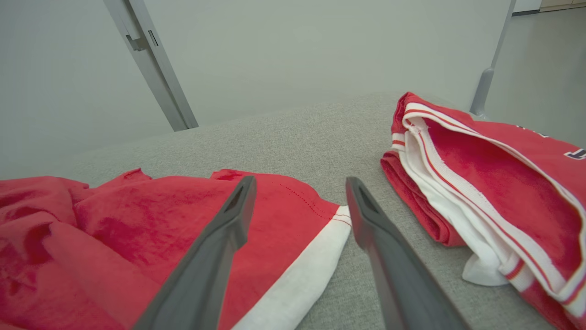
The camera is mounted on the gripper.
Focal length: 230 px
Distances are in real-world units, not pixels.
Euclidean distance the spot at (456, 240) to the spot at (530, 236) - 1.7 in.
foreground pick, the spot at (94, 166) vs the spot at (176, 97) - The spot at (94, 166).
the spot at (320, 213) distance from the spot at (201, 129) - 10.7 in.
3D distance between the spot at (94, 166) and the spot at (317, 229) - 13.2 in.
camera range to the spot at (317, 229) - 6.6 in.
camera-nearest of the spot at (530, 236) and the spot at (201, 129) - The spot at (530, 236).
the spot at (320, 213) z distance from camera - 6.9 in.
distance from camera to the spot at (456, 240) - 5.8 in.
